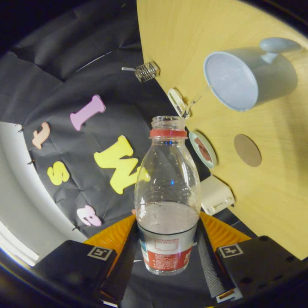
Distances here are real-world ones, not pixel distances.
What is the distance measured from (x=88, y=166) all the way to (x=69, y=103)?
0.597 meters

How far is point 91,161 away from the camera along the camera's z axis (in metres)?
0.944

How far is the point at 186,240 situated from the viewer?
0.095 metres

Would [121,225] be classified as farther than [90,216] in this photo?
No

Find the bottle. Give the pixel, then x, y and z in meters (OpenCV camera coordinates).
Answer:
(168, 192), at (0.010, 0.032, 0.096)

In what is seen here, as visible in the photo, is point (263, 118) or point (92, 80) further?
point (92, 80)

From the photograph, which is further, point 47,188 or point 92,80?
point 47,188

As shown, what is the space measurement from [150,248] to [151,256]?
15mm

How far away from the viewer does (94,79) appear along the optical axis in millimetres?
833

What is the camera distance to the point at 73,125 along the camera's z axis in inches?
35.98

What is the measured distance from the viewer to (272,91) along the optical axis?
0.104m

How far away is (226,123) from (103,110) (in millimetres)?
770

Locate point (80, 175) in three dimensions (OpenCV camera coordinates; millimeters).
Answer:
(-577, 186, 982)

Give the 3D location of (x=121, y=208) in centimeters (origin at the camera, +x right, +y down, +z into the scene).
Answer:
(-25.7, 46.8, 97.7)

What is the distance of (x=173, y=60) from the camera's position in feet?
1.323

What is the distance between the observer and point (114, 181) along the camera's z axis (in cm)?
94.2

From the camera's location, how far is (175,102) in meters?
0.638

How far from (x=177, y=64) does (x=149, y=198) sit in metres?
0.518
